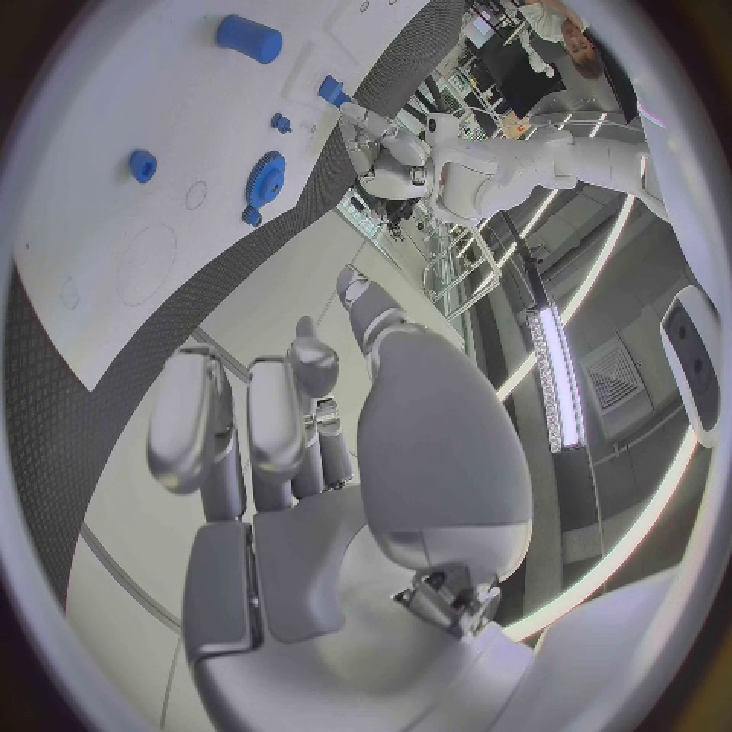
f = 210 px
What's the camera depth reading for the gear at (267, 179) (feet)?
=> 0.6
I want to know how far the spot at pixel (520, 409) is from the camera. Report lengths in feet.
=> 6.5
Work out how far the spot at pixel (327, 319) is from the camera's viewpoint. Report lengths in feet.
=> 4.4
